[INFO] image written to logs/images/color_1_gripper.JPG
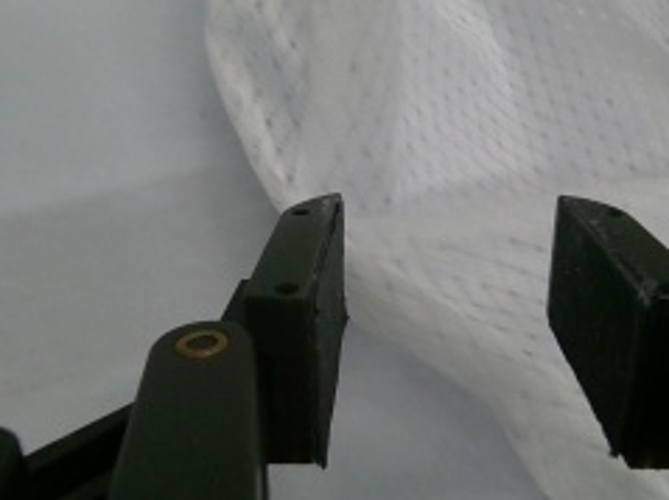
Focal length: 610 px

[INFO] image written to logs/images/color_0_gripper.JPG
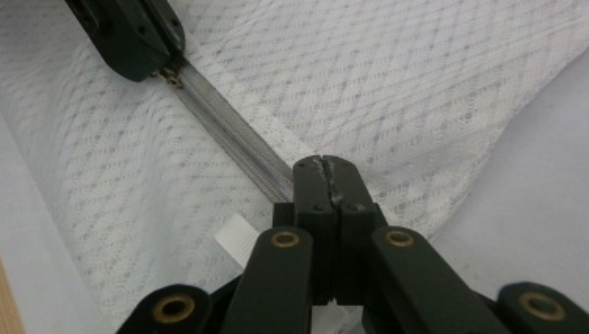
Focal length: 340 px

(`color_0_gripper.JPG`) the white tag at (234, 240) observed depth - 0.083m
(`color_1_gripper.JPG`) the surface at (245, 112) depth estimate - 0.159m
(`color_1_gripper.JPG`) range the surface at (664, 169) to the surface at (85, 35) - 0.188m
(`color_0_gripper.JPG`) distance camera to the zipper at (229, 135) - 0.119m
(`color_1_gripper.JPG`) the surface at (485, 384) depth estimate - 0.149m
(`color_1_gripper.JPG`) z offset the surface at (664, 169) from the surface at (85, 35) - 0.052m
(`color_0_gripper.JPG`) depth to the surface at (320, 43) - 0.142m
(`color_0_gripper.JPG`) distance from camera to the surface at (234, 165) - 0.112m
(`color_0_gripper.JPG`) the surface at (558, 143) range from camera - 0.107m
